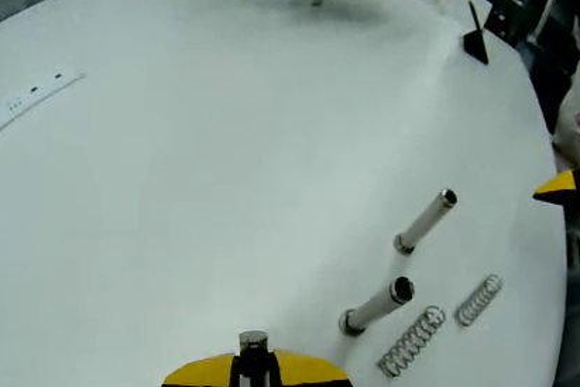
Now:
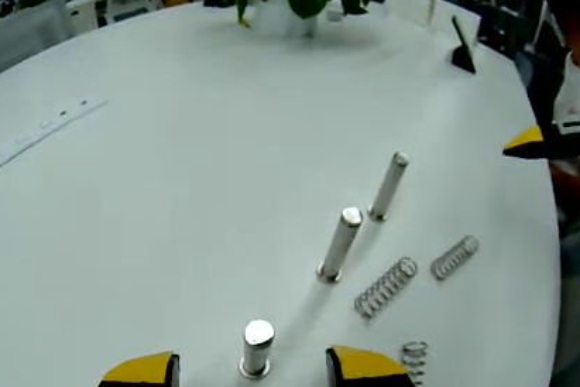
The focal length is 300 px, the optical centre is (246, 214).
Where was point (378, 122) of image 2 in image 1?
[402, 120]
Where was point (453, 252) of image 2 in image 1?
[477, 294]
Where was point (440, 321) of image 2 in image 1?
[459, 373]
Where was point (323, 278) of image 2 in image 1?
[347, 330]
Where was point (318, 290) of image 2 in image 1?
[340, 340]
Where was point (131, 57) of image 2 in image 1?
[116, 19]
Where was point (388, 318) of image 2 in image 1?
[412, 375]
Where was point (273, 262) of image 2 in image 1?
[290, 312]
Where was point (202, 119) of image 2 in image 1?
[198, 103]
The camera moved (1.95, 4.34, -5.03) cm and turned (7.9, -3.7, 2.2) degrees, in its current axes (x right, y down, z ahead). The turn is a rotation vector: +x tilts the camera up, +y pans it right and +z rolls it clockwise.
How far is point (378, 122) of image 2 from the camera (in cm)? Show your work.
Match in image 1: (402, 120)
Lens distortion: too large to triangulate
Depth ≈ 32.7 cm
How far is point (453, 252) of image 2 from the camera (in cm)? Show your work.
Match in image 1: (477, 294)
Lens distortion: too large to triangulate
Depth ≈ 19.0 cm
